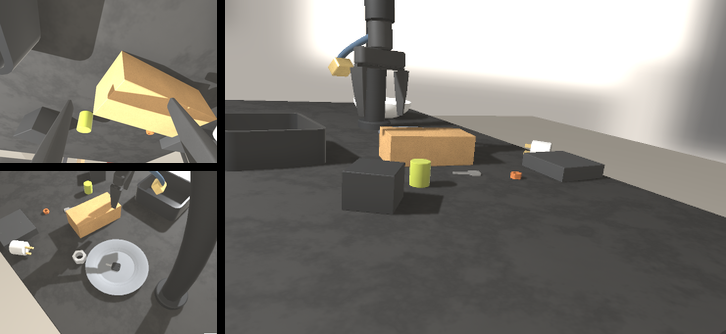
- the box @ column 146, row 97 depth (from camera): 158 mm
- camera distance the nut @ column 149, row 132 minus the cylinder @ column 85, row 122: 79 mm
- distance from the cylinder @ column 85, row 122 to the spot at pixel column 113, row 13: 225 mm
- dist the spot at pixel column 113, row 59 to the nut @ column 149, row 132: 270 mm
